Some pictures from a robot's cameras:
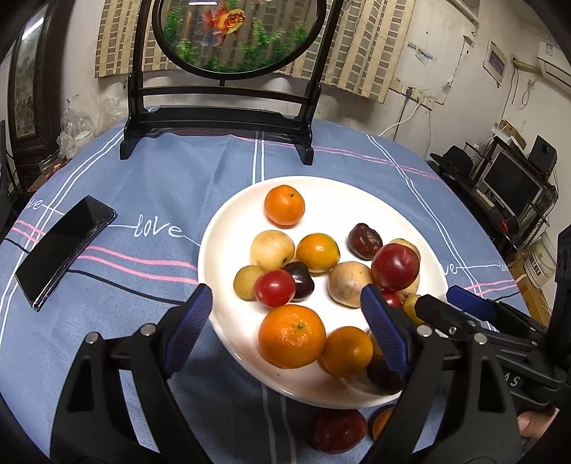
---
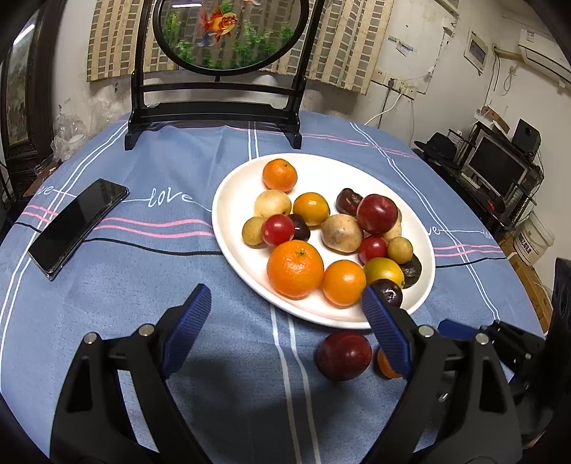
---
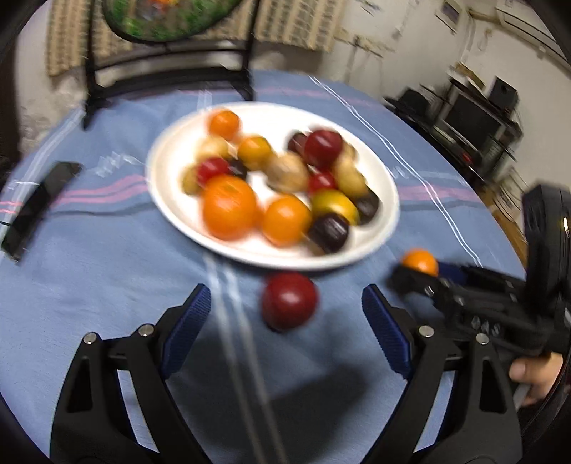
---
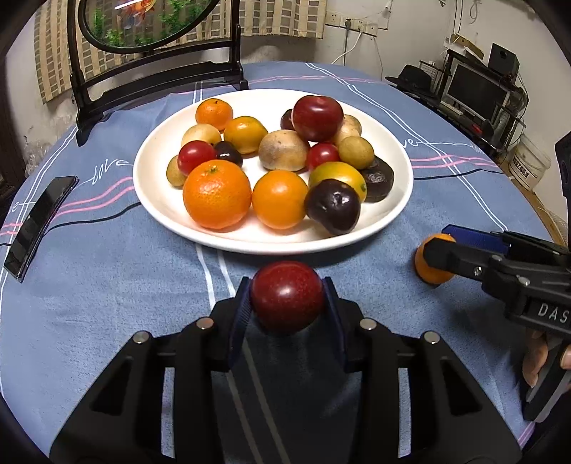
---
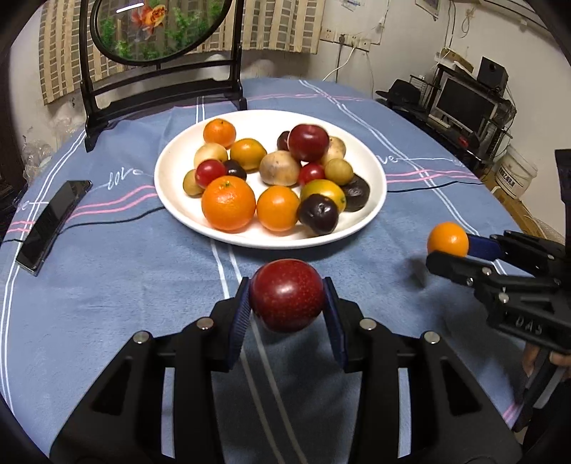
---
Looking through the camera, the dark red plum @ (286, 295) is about 90 millimetres away.
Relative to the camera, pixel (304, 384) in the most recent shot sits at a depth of 114 millimetres.
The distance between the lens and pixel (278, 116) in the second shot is 430 millimetres.
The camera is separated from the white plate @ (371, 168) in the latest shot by 243 millimetres.
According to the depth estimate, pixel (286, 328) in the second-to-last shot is 92 millimetres from the camera.
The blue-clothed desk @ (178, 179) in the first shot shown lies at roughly 263 millimetres from the camera.
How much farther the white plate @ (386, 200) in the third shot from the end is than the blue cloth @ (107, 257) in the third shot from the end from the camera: 79 millimetres.
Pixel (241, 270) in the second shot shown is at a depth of 153 millimetres.
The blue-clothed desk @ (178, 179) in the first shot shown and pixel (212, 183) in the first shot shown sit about 48 millimetres from each other.
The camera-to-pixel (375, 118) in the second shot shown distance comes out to 1069 millimetres.
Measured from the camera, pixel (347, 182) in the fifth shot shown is 198 millimetres away.
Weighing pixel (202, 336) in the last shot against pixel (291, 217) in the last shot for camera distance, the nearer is pixel (202, 336) in the last shot.
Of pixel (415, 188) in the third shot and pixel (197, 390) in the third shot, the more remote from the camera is pixel (415, 188) in the third shot.
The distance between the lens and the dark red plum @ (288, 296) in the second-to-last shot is 90 millimetres.
